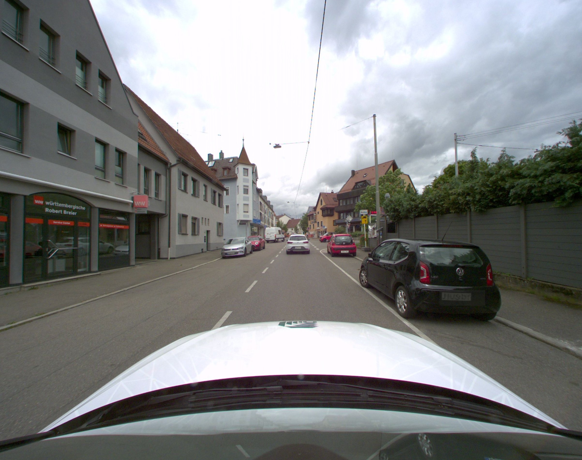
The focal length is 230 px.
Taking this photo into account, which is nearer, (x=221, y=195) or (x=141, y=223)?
(x=141, y=223)

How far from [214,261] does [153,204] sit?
5.09m

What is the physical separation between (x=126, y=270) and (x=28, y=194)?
4.75 metres

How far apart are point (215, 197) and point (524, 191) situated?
23.4 meters

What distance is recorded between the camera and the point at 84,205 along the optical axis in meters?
9.84

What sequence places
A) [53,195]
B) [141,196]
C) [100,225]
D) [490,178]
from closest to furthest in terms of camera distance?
[490,178] → [53,195] → [100,225] → [141,196]

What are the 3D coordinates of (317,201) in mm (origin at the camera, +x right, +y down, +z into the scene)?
(7026, -7425, 62233)

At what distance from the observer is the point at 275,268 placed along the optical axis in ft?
34.5

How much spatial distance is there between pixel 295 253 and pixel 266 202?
5589cm

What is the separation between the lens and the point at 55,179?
8289 mm

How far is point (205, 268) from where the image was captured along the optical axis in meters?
12.2

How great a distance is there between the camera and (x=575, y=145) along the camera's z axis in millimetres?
4647

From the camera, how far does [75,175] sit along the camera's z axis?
29.7 feet

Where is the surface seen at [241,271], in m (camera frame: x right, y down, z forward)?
(-2.05, 1.70, 9.82)

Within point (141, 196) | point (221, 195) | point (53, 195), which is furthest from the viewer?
point (221, 195)

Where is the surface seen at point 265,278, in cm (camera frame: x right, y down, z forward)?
(-84, 163, 791)

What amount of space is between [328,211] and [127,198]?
160 ft

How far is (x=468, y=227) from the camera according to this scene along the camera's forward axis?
24.9 feet

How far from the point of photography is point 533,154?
17.7 feet

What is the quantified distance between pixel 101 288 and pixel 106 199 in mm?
4745

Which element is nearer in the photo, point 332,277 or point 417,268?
point 417,268

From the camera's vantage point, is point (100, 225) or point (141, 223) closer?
point (100, 225)

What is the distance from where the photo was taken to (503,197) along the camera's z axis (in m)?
6.37
